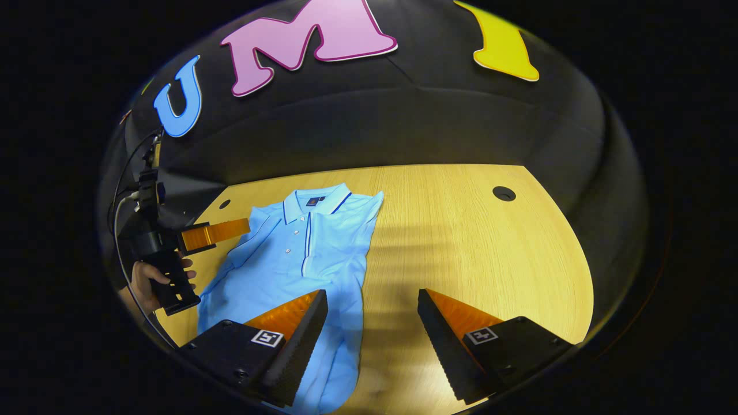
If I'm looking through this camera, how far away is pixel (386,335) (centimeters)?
16.8 cm or so.

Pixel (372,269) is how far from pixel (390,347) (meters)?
That's roughly 0.124 m.

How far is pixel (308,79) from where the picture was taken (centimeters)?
I'd estimate 25.1 cm.

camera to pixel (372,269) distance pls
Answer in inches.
I'd estimate 9.5 in.

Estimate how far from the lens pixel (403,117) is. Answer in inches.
Pixel (403,117) sits about 13.2 in away.

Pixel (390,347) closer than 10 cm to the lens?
no

